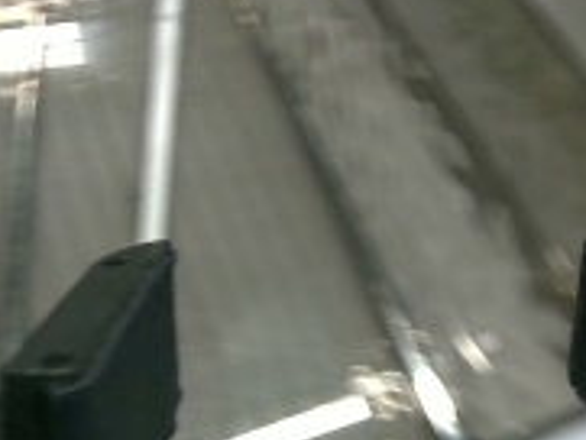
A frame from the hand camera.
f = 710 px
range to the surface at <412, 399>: 22.4 centimetres
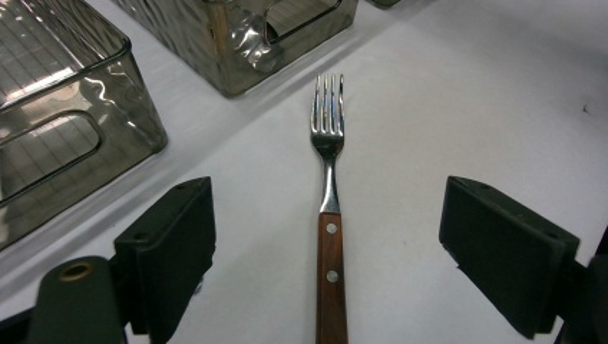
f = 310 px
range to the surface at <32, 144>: 19.5 centimetres
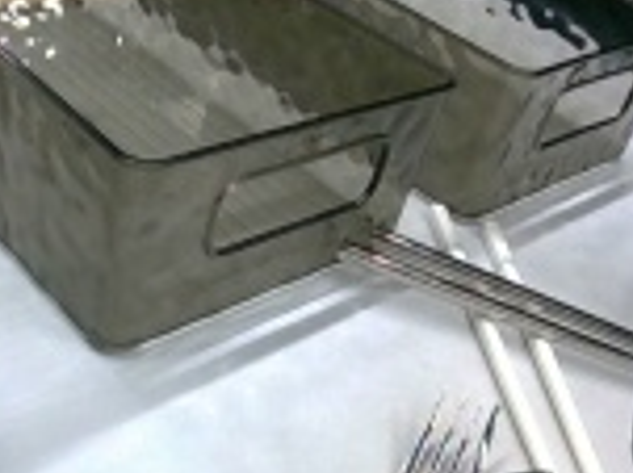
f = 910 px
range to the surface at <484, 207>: 41.9 centimetres
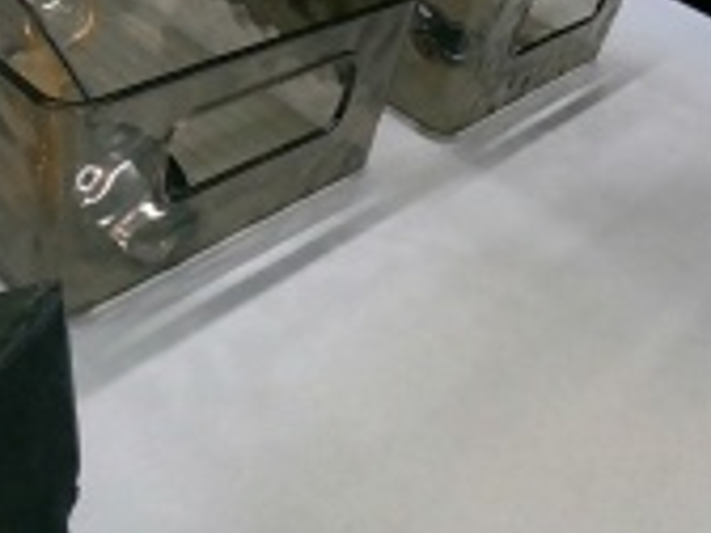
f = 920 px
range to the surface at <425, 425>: 27.1 centimetres
